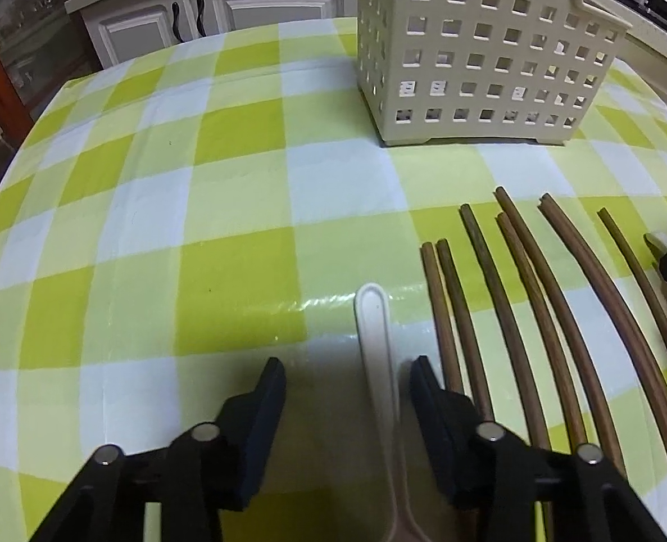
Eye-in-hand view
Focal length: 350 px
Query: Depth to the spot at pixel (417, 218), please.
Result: Roughly 6.5in.
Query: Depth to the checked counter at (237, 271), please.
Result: Roughly 6.0in.
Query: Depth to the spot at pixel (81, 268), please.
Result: Roughly 6.2in.
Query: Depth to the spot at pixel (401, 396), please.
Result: Roughly 4.9in.
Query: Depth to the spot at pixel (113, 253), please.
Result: Roughly 6.4in.
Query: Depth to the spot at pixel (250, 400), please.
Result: Roughly 3.7in.
